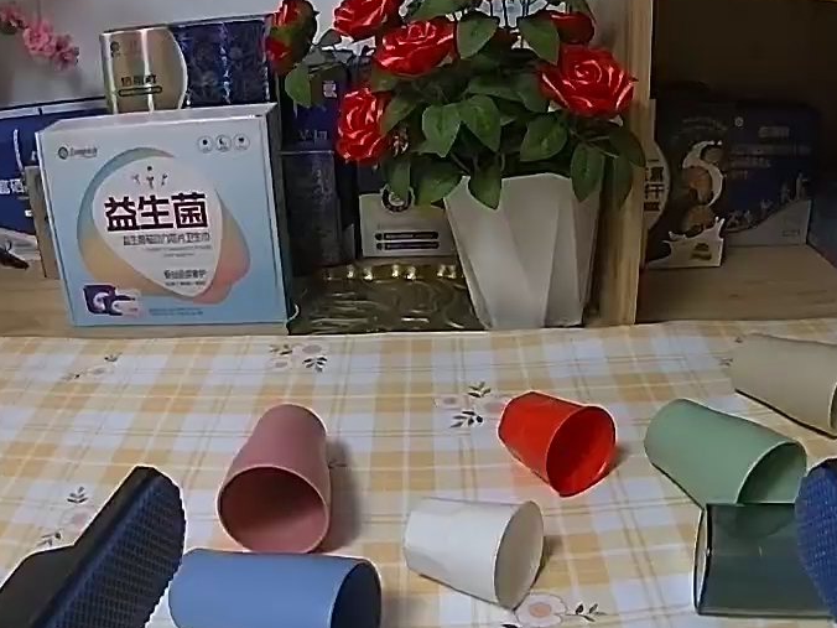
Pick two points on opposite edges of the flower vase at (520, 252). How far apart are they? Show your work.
Real size ≈ 13.0 cm
Opposite edges: (460, 257), (592, 247)
Size in the image = sqrt((592 - 460)^2 + (257 - 247)^2) = 132 px
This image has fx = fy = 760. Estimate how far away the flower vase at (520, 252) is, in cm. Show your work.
Depth = focal length * real size / size in the image = 760 * 13.0 / 132 = 74.8 cm
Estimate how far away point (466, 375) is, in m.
0.659
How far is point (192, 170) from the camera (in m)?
0.742
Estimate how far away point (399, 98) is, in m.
0.621
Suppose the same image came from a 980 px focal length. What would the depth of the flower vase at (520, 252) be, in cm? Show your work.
Depth = focal length * real size / size in the image = 980 * 13.0 / 132 = 96.5 cm
